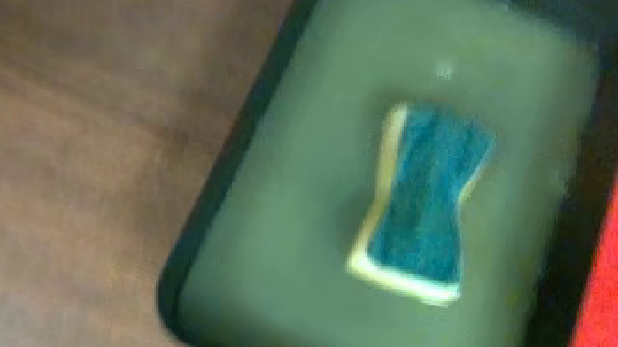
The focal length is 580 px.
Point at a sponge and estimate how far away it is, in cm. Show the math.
Location: (438, 146)
Edges: (399, 293), (449, 112)
Size in pixels = √((449 − 399)² + (293 − 112)²) = 188 px
True size ≈ 9.6 cm
Distance from the camera = focal length × true size ÷ size in pixels = 580 × 9.6 ÷ 188 = 29.6 cm
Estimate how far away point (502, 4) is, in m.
0.349
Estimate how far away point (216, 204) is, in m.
0.292
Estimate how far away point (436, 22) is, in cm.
34.2
